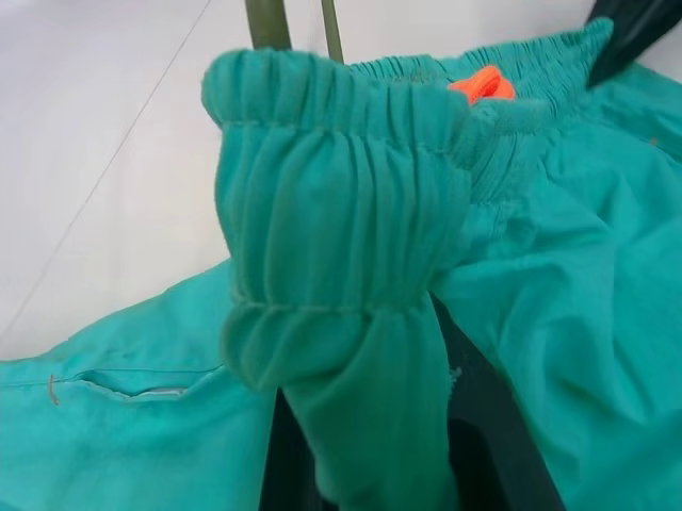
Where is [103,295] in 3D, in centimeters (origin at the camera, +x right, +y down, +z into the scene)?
(-13.6, 2.2, 23.8)

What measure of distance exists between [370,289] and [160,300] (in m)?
0.15

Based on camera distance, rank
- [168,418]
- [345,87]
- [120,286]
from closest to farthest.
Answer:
[345,87], [168,418], [120,286]

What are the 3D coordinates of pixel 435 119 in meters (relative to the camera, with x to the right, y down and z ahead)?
(0.013, -0.020, 0.060)

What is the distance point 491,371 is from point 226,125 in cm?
5.4

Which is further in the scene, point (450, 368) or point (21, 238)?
point (21, 238)

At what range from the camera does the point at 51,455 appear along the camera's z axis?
15.8 centimetres

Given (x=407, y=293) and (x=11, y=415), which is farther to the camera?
(x=11, y=415)

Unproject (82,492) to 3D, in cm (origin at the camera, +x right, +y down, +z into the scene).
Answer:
(-9.5, 8.6, 15.2)

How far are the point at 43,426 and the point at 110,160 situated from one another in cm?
20.7

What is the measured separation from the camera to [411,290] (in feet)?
0.21

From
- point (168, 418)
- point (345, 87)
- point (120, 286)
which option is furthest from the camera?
point (120, 286)

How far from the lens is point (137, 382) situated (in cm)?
16.2

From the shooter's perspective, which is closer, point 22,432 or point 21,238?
point 22,432

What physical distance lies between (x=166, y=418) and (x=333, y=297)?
0.403 ft

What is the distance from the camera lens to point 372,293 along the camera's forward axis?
6.2 centimetres

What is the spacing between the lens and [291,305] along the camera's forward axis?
60mm

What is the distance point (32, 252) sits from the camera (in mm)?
267

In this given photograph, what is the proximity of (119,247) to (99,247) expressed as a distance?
0.01m

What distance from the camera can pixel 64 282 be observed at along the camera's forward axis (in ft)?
0.82

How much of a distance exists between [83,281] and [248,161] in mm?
236

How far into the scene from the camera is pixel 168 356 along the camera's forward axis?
16.3 centimetres

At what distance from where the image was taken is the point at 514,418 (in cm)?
6.0
